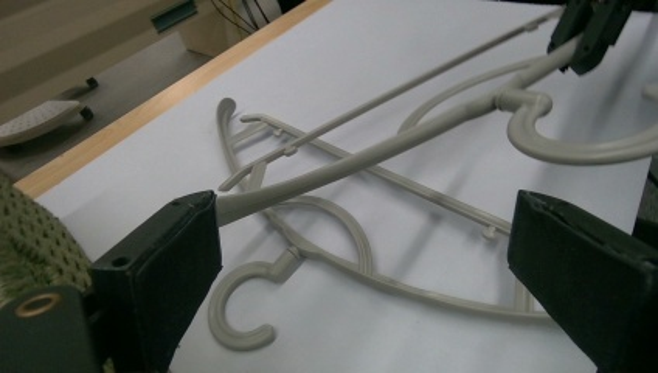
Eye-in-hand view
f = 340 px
**the depth at the surface at 568,310? Give it in millimetres.**
74

**how far between the surface at 110,17 and the surface at 432,278
Give it in millimetres.**
1506

**Along the viewing direction, how far away is the surface at 169,104? Give it in millimetres.**
492

**Now determine: the surface at 110,17 or the surface at 270,235, which is farther from the camera?**
surface at 110,17

